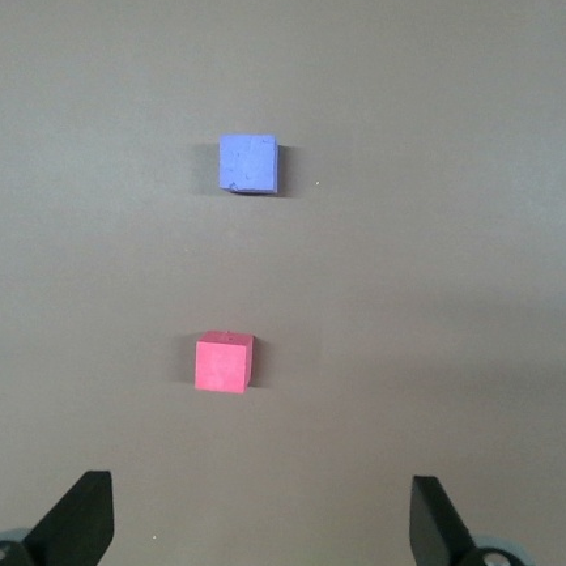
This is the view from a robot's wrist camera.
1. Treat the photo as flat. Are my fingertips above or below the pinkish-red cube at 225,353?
Below
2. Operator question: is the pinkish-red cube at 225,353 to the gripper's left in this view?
Yes
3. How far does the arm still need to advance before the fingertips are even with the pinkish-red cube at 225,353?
435 millimeters
